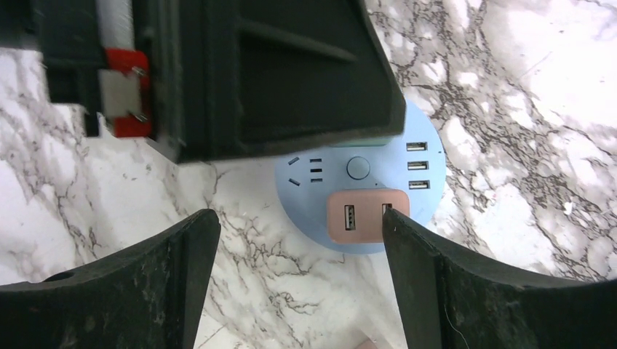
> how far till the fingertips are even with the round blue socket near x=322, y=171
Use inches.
1.7
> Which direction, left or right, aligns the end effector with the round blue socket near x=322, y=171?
right
